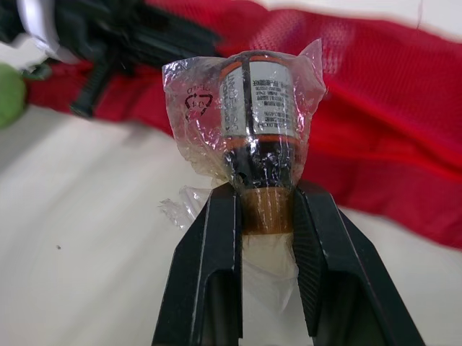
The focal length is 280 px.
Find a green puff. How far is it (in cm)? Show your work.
Position in the image: (11, 83)
Opposite edges: (12, 68), (12, 122)
Apparent size = 122 − 68 = 54 px
Actual size ≈ 4.4 cm
Depth = focal length × actual size / apparent size = 280 × 4.4 / 54 = 22.8 cm
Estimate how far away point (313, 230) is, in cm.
6.6
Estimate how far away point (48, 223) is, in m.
0.160
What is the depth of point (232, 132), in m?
0.091
